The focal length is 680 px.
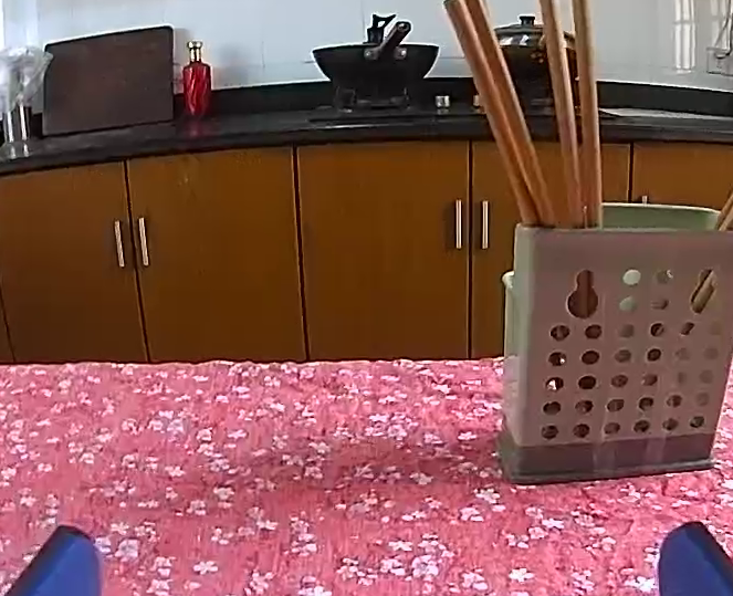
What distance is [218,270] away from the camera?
151.8 cm

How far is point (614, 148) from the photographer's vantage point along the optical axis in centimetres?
145.7

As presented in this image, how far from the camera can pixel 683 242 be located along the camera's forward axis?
315 millimetres

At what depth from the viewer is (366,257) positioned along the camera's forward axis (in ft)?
4.987

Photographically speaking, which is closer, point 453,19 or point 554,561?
point 453,19

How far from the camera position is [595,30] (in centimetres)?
191.5

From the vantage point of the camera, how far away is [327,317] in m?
1.560

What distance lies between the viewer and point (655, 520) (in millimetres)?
315

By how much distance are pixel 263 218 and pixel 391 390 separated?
106.4 cm

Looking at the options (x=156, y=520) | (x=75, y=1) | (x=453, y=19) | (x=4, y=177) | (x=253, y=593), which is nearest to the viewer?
(x=453, y=19)

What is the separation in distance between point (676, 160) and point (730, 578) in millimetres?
1579

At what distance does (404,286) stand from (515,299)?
1199mm

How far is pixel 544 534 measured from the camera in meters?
0.313

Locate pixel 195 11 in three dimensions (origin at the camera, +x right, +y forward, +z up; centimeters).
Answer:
(-51.5, 187.7, 86.6)

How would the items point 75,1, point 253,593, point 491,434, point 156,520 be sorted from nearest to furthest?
point 253,593, point 156,520, point 491,434, point 75,1

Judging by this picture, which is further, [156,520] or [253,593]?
[156,520]

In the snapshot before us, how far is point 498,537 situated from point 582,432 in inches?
3.14

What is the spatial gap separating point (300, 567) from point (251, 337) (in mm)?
1294

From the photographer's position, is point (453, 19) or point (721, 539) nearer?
point (453, 19)

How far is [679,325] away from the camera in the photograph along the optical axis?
13.07 inches

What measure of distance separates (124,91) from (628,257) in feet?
6.127

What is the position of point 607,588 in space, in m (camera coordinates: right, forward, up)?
(0.108, 0.270, -0.129)

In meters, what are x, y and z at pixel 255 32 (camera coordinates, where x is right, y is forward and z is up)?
(-0.329, 1.901, 0.792)
